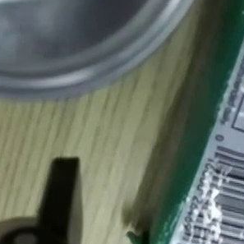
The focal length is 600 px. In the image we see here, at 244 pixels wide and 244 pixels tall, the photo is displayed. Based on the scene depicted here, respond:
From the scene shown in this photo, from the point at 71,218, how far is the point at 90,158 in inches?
2.82

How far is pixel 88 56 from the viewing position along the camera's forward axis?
87mm

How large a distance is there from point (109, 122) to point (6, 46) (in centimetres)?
11.1

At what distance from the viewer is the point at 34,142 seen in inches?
7.77

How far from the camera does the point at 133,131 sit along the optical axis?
0.20 meters

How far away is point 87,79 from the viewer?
88mm

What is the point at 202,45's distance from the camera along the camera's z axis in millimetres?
192

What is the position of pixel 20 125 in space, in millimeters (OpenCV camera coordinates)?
(-33, 1, 196)

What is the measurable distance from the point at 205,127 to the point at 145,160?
3.2 centimetres

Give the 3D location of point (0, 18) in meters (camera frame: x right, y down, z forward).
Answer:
(-0.017, -0.015, 0.086)

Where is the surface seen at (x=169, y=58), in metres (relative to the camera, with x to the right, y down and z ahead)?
(0.015, -0.020, 0.192)

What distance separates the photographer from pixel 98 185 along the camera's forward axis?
0.662 ft

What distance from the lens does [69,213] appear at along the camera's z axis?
0.13 m

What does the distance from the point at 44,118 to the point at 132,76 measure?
0.03 m

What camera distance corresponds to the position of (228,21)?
0.18m

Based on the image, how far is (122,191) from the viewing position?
0.20 meters
